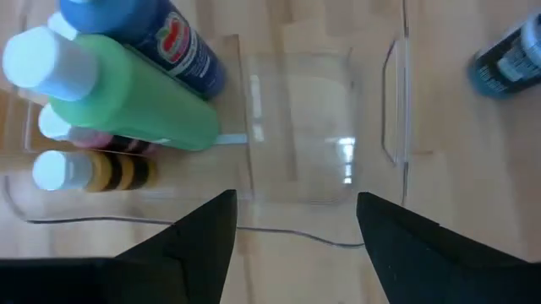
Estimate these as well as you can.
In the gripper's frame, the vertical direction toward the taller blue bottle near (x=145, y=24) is up.
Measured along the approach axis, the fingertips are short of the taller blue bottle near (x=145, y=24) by 6.6 centimeters.
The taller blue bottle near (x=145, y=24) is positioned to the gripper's left.
